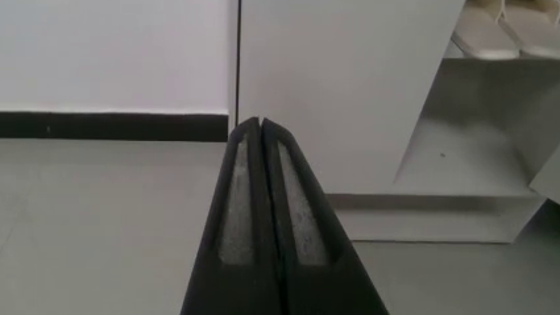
From the camera's point of view, is the surface at (69, 3) or the surface at (253, 9) farther away?
surface at (69, 3)
Distance from camera: which is greater, the surface at (19, 233) or the surface at (170, 177)?
surface at (170, 177)
How far off is the surface at (19, 211) from whoever took this picture? Measure in cm.
74.6
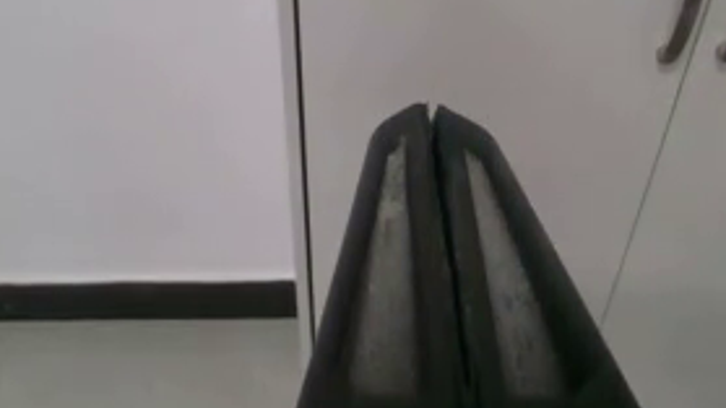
From the camera's point of view, is the surface at (277, 388) or the surface at (545, 167) farther away?
surface at (277, 388)
Distance from camera: which is greater, the surface at (152, 193) or the surface at (701, 157)?
surface at (152, 193)
How far off is the surface at (420, 89) from whoever took this picture? Measure in cm.
51.0
